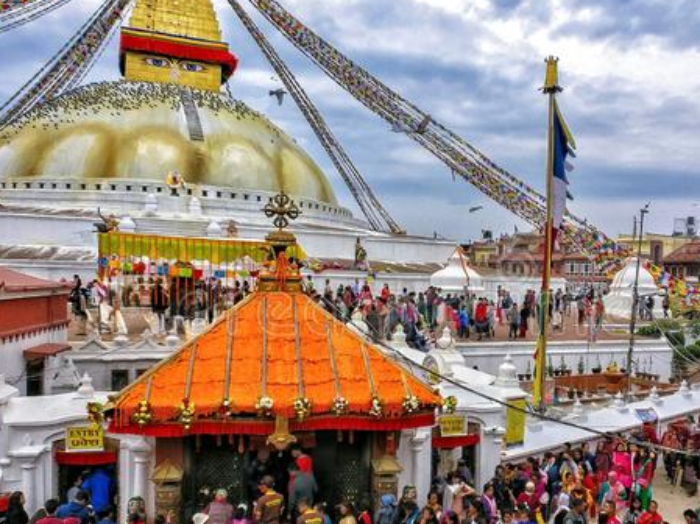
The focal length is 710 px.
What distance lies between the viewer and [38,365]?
1484 centimetres

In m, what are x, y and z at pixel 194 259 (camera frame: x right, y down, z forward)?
(-3.65, -0.02, 17.54)

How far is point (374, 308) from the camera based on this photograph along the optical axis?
18.7 metres

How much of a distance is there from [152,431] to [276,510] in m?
2.02

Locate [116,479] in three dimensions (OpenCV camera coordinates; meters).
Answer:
(-3.37, 3.18, 10.68)

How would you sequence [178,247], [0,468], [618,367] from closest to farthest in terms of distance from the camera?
[0,468] < [178,247] < [618,367]

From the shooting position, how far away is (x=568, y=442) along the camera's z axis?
45.1 feet

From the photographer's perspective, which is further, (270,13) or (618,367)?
(270,13)

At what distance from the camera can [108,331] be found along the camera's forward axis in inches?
651

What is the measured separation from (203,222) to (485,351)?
10308 millimetres

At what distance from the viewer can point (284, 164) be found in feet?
104

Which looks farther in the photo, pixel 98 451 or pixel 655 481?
pixel 655 481

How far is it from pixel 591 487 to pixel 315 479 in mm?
4333

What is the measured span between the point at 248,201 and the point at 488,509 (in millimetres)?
21597

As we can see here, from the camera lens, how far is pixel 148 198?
25620 millimetres

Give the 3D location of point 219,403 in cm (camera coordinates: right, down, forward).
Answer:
(-167, 184, 939)

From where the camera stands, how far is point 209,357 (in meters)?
10.0

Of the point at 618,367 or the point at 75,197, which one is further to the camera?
the point at 75,197

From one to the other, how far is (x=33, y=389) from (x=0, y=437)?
15.3 ft

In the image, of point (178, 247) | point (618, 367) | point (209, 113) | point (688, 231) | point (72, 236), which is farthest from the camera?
point (688, 231)

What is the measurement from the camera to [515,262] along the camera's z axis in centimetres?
6673

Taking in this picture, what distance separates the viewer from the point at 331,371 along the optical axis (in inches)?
392

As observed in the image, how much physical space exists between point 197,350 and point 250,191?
19982 mm
